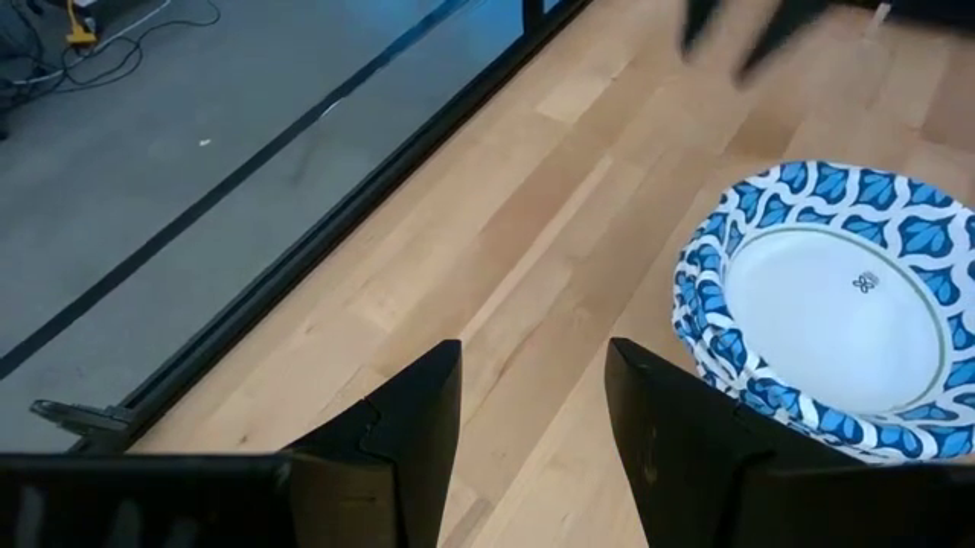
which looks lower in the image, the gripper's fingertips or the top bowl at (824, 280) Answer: The gripper's fingertips.
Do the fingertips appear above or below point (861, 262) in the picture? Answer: Below.
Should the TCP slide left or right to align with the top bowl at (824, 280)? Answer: Right.
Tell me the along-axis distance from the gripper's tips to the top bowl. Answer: 20.5cm.
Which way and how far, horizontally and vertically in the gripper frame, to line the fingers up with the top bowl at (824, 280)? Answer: 20.7cm right, 5.5cm down.
